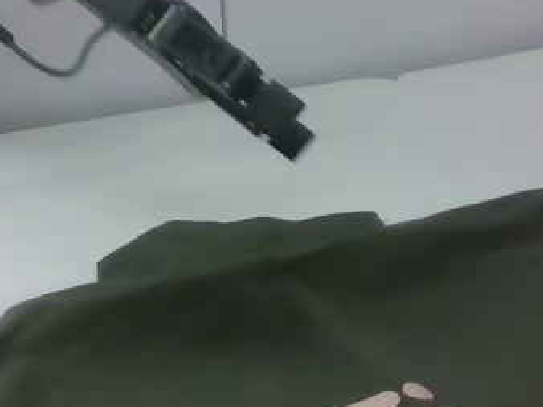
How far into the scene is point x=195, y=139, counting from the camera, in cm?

about 79.3 centimeters

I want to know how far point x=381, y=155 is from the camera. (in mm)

about 748 millimeters

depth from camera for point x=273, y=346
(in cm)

about 49.2 centimeters

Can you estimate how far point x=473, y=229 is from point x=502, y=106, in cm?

about 25.7 centimeters

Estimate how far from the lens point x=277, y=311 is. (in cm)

about 52.2 centimeters

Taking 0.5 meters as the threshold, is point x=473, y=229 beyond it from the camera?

yes

